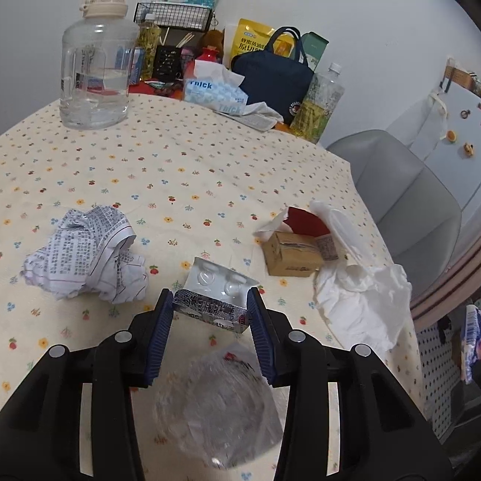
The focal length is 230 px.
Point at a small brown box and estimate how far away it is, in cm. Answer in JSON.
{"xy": [292, 254], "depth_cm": 18.1}
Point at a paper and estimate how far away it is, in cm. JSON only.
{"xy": [86, 256], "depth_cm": 12.0}
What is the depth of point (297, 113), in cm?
49.5
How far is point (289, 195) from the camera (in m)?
0.29
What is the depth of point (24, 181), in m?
0.19
